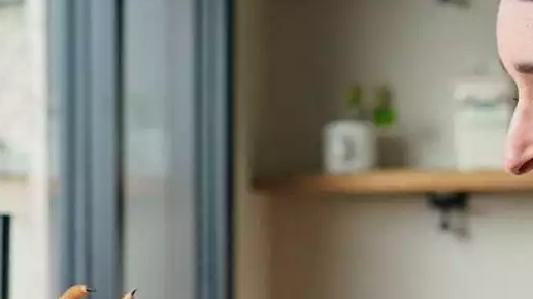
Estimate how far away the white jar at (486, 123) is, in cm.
301.0
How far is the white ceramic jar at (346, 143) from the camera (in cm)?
307.4
